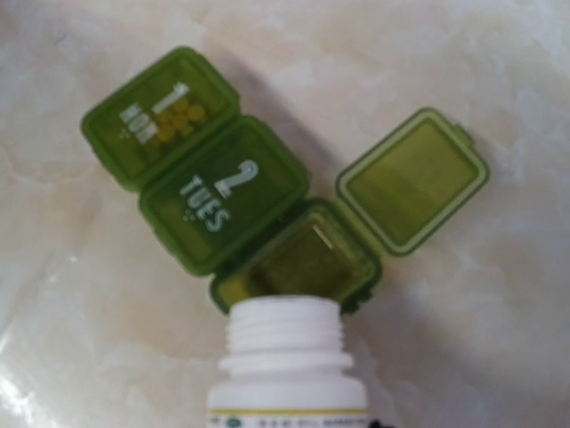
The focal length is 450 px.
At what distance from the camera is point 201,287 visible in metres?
0.135

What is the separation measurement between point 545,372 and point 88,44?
19.6cm

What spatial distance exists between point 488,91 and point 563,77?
3.6 centimetres

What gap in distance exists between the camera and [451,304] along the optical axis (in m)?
0.135

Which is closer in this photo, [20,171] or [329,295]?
[329,295]

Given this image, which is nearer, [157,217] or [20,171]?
[157,217]

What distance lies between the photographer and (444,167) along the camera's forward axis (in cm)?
12.6

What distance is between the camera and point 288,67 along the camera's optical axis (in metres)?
0.154

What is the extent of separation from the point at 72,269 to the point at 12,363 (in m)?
0.036

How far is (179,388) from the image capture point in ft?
0.420

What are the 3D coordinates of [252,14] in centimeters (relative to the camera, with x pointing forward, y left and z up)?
(16.0, 1.0, 7.4)

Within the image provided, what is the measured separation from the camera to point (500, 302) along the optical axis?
13.5 centimetres

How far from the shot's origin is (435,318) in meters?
0.134

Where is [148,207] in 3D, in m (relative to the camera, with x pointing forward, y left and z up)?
(0.116, 0.035, 0.002)

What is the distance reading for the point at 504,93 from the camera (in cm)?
15.3

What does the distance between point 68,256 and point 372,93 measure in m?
0.115

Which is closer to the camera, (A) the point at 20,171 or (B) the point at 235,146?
(B) the point at 235,146

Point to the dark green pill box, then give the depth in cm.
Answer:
(227,192), 11.7 cm

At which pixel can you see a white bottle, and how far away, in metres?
(285, 366), 0.084 metres
